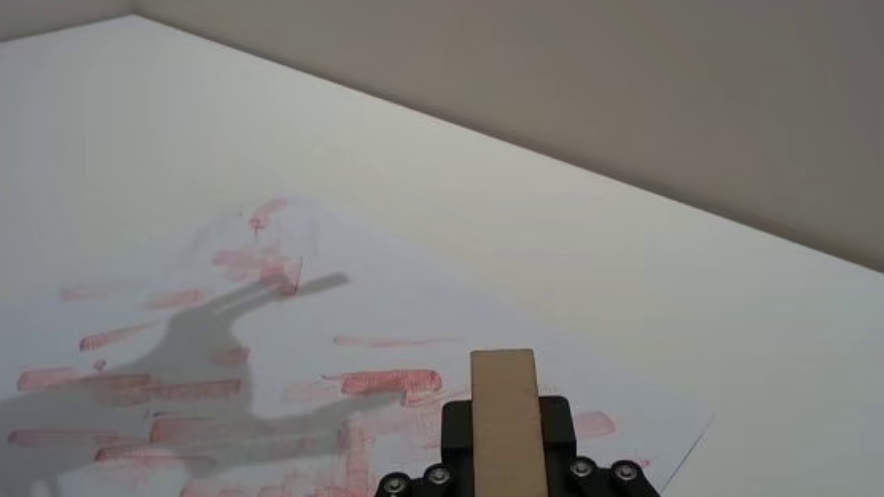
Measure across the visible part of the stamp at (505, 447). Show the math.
True size: about 1.7 cm
Edges: (473, 449), (543, 446)
Apparent size = sqrt((543 - 473)^2 + (449 - 446)^2) = 70 px
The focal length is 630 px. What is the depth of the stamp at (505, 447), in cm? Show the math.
Depth = focal length * true size / apparent size = 630 * 1.7 / 70 = 15.3 cm
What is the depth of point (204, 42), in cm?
65.4
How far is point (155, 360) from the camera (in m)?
0.279
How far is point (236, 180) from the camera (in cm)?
41.1
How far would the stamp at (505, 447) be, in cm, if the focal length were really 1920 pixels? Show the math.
Depth = focal length * true size / apparent size = 1920 * 1.7 / 70 = 46.6 cm
